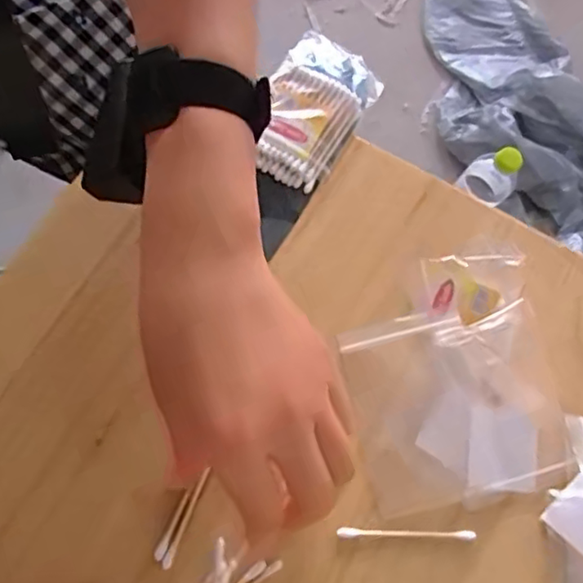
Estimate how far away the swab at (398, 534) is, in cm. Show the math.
Opposite edges: (335, 533), (477, 535)
Physical size ≈ 7.2 cm
Apparent size = √((477 - 335)² + (535 - 533)²) = 142 px
Focal length ≈ 600 px
Distance from the camera = focal length × physical size / apparent size = 600 × 7.2 / 142 = 30.4 cm
